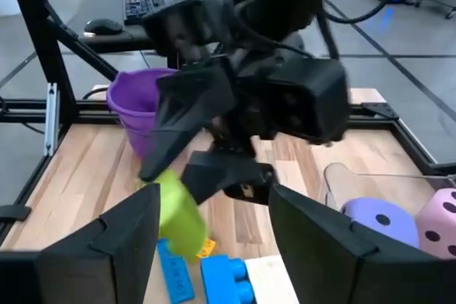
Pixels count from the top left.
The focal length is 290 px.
Q: How far forward of the tool tip is the pink die at (444, 216), along the tool axis? Use cm.
A: 22.2 cm.
Q: Side of the pink die at (444, 216) with respect to the end effector: left or right?
A: Right.
Q: you're the gripper. is the purple die at (377, 214) less than 20 cm from your fingertips? Write 1 for yes and 0 for no.
A: 0
